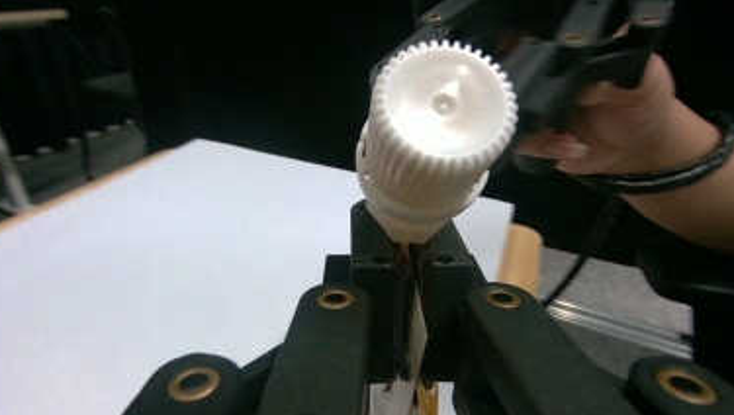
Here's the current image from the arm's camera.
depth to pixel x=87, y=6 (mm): 1203
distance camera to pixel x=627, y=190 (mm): 291
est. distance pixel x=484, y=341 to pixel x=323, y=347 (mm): 25
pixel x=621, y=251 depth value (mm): 1317
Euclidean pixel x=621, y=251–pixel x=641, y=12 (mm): 1376
